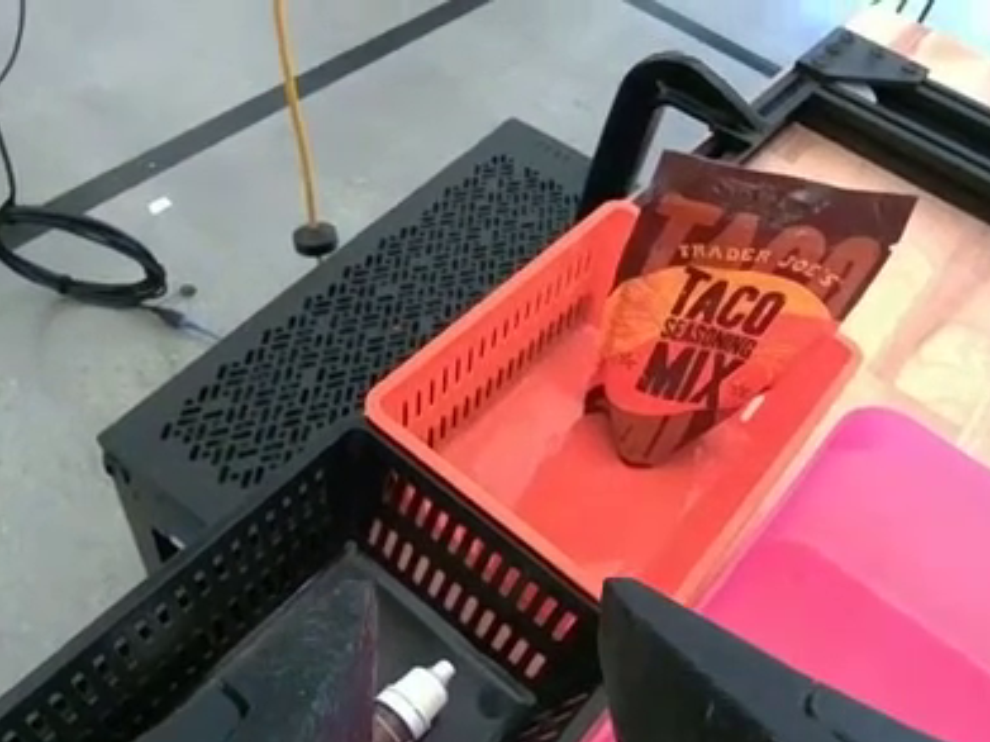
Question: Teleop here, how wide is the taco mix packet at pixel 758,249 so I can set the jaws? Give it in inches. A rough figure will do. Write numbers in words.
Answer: three inches

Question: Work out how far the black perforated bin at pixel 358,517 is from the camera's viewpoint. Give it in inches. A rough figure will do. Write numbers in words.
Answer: eleven inches

